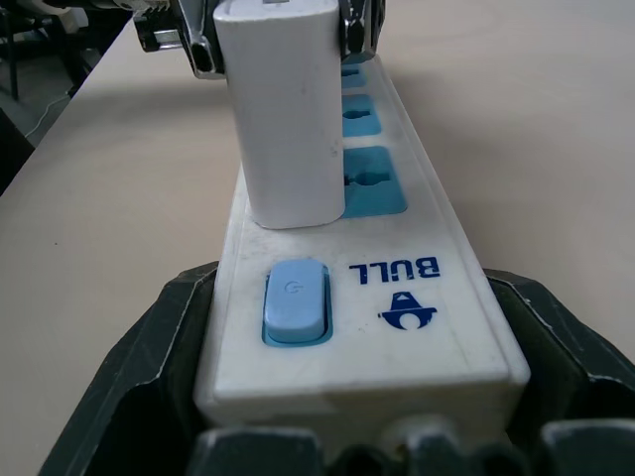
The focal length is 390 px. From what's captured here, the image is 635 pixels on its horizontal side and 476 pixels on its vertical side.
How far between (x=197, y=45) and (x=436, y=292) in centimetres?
6.3

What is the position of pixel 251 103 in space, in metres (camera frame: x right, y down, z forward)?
(-0.012, -0.026, 0.076)

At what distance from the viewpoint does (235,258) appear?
8.6 cm

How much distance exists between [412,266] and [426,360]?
0.068ft

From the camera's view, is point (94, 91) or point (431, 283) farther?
point (94, 91)

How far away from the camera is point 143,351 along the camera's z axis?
0.198ft

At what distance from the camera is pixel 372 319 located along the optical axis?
2.76 inches

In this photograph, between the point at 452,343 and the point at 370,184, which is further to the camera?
the point at 370,184

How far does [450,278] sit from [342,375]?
0.029 meters

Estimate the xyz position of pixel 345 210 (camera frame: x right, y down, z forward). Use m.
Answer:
(0.008, -0.007, 0.095)

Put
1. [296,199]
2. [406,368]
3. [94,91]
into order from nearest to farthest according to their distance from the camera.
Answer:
[406,368], [296,199], [94,91]

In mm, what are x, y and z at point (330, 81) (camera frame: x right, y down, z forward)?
(4, -31, 76)

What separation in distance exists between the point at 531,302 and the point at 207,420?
0.060 meters

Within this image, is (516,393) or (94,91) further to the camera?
(94,91)

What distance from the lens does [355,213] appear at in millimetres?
94

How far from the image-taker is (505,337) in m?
0.065

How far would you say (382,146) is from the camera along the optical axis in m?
0.119

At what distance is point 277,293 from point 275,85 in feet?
0.128

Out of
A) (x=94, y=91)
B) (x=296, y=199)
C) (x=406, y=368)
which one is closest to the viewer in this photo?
(x=406, y=368)

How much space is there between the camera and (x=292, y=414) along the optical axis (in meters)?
0.064

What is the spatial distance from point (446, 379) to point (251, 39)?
0.214 ft

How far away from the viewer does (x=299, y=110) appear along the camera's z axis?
77mm

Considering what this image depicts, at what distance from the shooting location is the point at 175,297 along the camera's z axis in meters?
0.072
